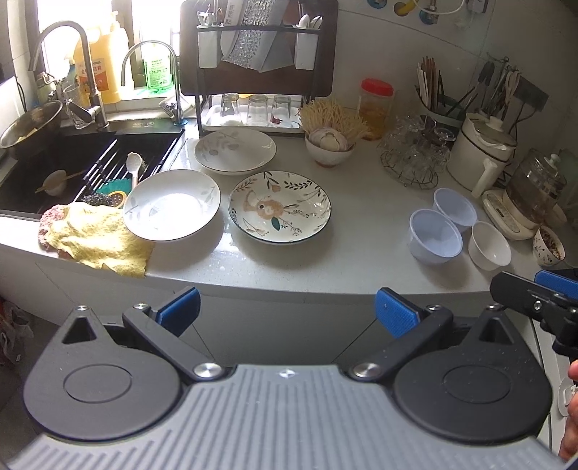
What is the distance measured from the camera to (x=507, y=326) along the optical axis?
0.067m

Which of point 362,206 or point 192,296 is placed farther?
point 362,206

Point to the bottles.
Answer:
[157, 69]

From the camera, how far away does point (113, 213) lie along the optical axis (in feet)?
1.485

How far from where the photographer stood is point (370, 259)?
0.456 m

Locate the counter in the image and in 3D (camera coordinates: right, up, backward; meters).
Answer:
(361, 250), at (0.130, -0.040, -0.468)

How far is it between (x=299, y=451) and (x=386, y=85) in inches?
31.70

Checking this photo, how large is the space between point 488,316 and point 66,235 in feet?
1.940

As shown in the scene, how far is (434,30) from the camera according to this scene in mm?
542

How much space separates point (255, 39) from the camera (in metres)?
0.494

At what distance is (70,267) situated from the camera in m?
0.384

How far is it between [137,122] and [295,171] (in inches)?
21.74

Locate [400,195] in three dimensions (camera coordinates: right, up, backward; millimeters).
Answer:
(257, 73, -585)

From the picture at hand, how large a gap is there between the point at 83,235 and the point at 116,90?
0.592 metres

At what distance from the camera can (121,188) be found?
619mm

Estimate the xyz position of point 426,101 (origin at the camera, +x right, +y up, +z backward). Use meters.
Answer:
(0.390, 0.357, -0.637)

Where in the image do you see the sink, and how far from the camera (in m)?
[72,170], 0.765 m

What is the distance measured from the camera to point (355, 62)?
2.145 feet

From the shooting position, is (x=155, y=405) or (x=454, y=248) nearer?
(x=155, y=405)

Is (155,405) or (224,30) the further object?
(224,30)
